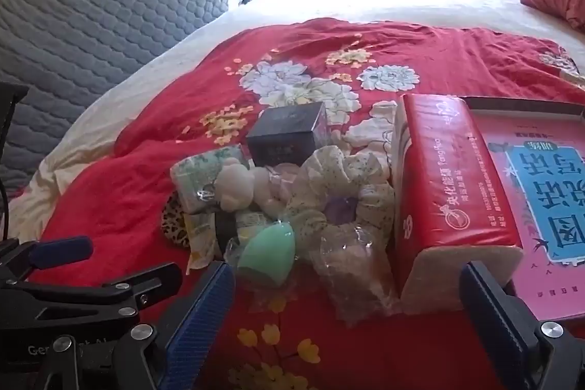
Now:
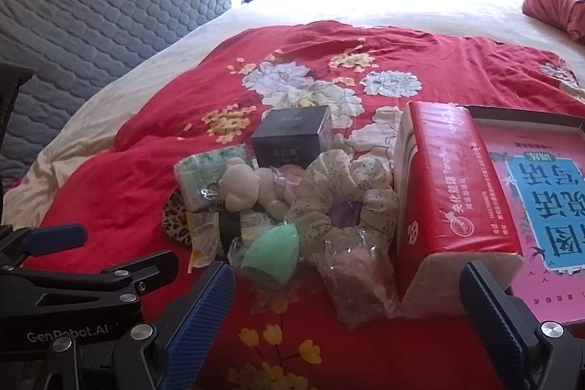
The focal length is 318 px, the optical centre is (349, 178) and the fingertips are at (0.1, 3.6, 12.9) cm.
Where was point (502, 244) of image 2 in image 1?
[500, 236]
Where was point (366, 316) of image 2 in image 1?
[364, 313]
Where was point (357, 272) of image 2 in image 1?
[353, 269]
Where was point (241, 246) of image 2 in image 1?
[237, 247]
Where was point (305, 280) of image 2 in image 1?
[302, 279]
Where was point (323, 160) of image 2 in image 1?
[318, 157]
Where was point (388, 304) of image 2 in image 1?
[386, 301]
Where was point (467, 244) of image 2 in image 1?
[463, 237]
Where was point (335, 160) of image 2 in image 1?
[329, 156]
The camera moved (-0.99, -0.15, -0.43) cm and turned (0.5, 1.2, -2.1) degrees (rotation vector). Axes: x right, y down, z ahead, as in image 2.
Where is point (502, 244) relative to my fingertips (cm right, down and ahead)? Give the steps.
Match in image 1: (500, 236)
Lens distortion: too large to triangulate
Estimated depth ≈ 18.2 cm
Right of the camera ≈ 9.7 cm
Down from the camera ≈ 4.2 cm
Offset = (right, down, depth) − fingertips = (9.7, 4.2, 18.2) − (0.1, 3.6, 12.9) = (9.6, 0.6, 5.3) cm
Between the fingers? no
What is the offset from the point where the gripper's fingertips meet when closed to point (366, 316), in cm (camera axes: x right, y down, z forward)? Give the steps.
Match in image 1: (364, 313)
Lens distortion: small
Without the rotation = (364, 313) rotated by (-0.5, -1.2, 2.1) degrees = (352, 317)
Shift in x = 352 − 366 = -14 px
Pixels from centre = 352 − 349 = 3 px
Depth = (focal length × move right − pixels from centre × move ahead) / shift = (318 × (-0.99) − 3 × (-0.43)) / (-14) = (-314.82 − (-1.29)) / (-14) = -313.53 / (-14) = 22.4 cm
Right of the camera ≈ 1.3 cm
Down from the camera ≈ 10.4 cm
Offset = (right, down, depth) − fingertips = (1.3, 10.4, 22.4) − (0.1, 3.6, 12.9) = (1.2, 6.8, 9.5) cm
Between the fingers? no
